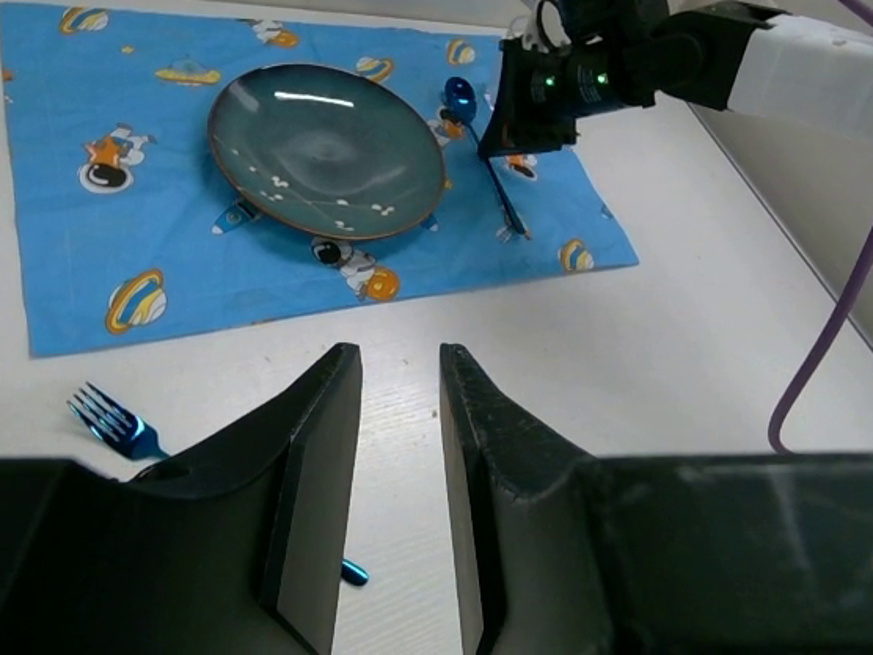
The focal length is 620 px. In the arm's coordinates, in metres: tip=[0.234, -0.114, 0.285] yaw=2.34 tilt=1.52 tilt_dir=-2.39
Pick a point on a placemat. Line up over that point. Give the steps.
Placemat: pixel (142, 250)
Going straight down, the gripper lands at: (256, 577)
Error right in the picture ~ -0.118 m
Error up in the picture ~ 0.216 m
Picture right, in the arm's axes = (cos(yaw), sin(yaw)) = (cos(2.34), sin(2.34)) = (-0.696, 0.718)
Picture up, in the arm's axes = (-sin(yaw), cos(yaw)) = (-0.718, -0.696)
Move = error right * picture right + error up * picture up = -0.118 * (-0.696, 0.718) + 0.216 * (-0.718, -0.696) = (-0.073, -0.235) m
Target = tip + move = (0.234, -0.114) + (-0.073, -0.235) = (0.161, -0.349) m
Distance to move = sqrt((-0.073)**2 + (-0.235)**2) = 0.246 m
Already lined up (within 0.02 m)? 0.246 >= 0.02, so no
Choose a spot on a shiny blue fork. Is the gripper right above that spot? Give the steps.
Shiny blue fork: pixel (110, 420)
Going straight down, the gripper lands at: (256, 577)
Error right in the picture ~ -0.103 m
Error up in the picture ~ 0.082 m
Picture right, in the arm's axes = (cos(yaw), sin(yaw)) = (cos(2.34), sin(2.34)) = (-0.696, 0.718)
Picture up, in the arm's axes = (-sin(yaw), cos(yaw)) = (-0.718, -0.696)
Move = error right * picture right + error up * picture up = -0.103 * (-0.696, 0.718) + 0.082 * (-0.718, -0.696) = (0.013, -0.131) m
Target = tip + move = (0.234, -0.114) + (0.013, -0.131) = (0.247, -0.245) m
Distance to move = sqrt(0.013**2 + (-0.131)**2) = 0.132 m
Lined up (within 0.02 m)? 0.132 >= 0.02, so no
